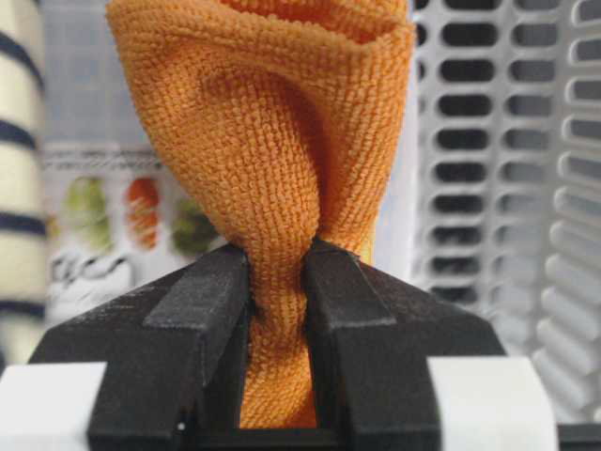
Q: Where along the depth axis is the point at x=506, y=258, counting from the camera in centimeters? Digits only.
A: 24
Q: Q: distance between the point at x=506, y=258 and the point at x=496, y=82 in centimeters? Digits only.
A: 7
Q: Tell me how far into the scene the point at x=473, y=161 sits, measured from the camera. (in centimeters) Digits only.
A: 22
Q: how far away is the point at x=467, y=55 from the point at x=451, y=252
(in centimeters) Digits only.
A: 7
